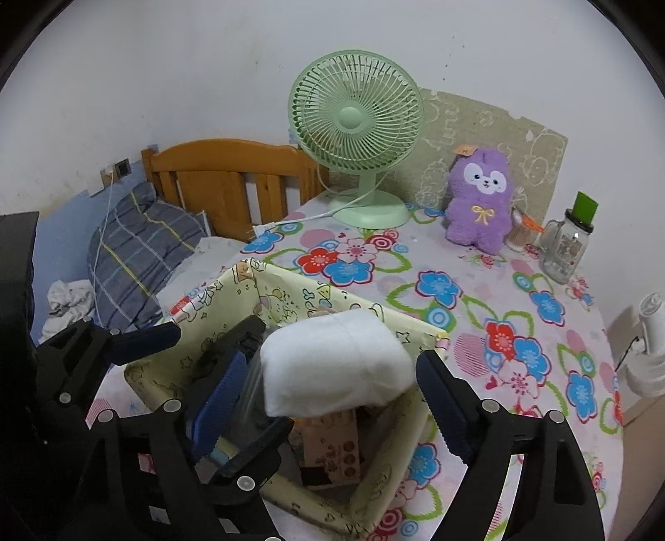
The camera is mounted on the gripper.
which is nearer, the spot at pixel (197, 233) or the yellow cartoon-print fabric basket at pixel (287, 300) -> the yellow cartoon-print fabric basket at pixel (287, 300)
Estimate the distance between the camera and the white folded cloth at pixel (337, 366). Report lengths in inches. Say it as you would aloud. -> six inches
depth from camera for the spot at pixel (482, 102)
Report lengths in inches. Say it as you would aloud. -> fourteen inches
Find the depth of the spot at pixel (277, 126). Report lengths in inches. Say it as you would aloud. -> twenty-four inches
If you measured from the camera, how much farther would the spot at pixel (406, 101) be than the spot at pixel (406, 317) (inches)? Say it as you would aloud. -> four inches
